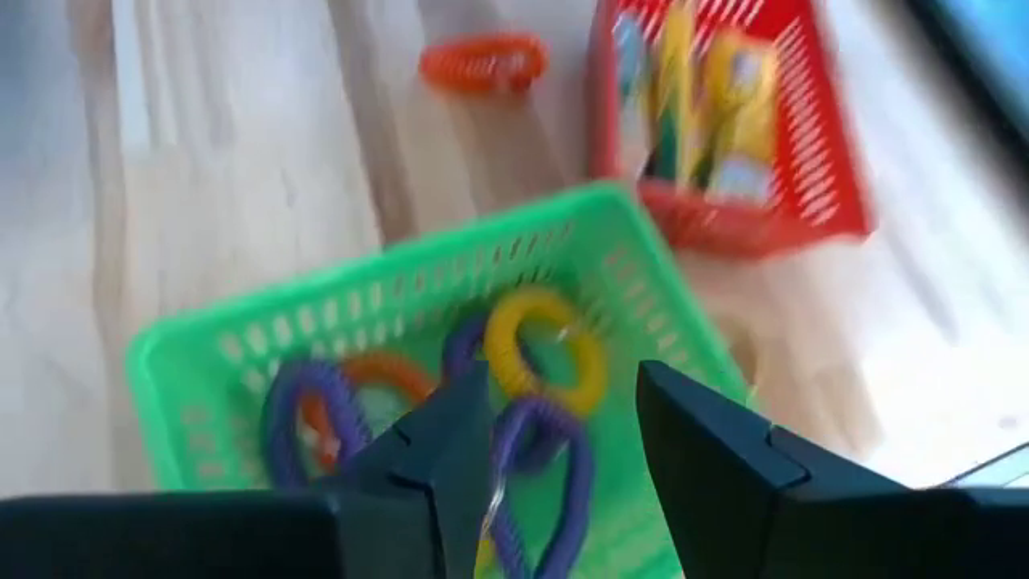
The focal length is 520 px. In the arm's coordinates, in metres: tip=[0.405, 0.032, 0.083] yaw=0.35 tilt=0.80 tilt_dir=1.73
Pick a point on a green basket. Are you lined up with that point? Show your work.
Green basket: at (576, 243)
Where the gripper would land if lowered straight down: (520, 429)
Offset right in the image ≈ 0.019 m
Offset up in the image ≈ 0.067 m
Image right, in the arm's axes = (cos(yaw), sin(yaw)) = (cos(0.35), sin(0.35)) = (0.939, 0.343)
Image up, in the arm's axes = (-sin(yaw), cos(yaw)) = (-0.343, 0.939)
Move = offset right × image right + offset up × image up = 0.019 × (0.939, 0.343) + 0.067 × (-0.343, 0.939) = (-0.005, 0.069) m
Goal = tip + move = (0.405, 0.032) + (-0.005, 0.069) = (0.400, 0.101) m
Length of the move = √((-0.005)² + 0.069²) = 0.069 m
Lined up (within 0.02 m)? 0.069 ≥ 0.02, so no
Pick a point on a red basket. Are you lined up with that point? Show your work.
Red basket: at (820, 168)
Where the gripper would land if lowered straight down: (520, 429)
Offset right in the image ≈ 0.135 m
Offset up in the image ≈ 0.118 m
Image right, in the arm's axes = (cos(yaw), sin(yaw)) = (cos(0.35), sin(0.35)) = (0.939, 0.343)
Image up, in the arm's axes = (-sin(yaw), cos(yaw)) = (-0.343, 0.939)
Move = offset right × image right + offset up × image up = 0.135 × (0.939, 0.343) + 0.118 × (-0.343, 0.939) = (0.086, 0.157) m
Goal = tip + move = (0.405, 0.032) + (0.086, 0.157) = (0.491, 0.189) m
Length of the move = √(0.086² + 0.157²) = 0.179 m
Lined up (within 0.02 m)? 0.179 ≥ 0.02, so no
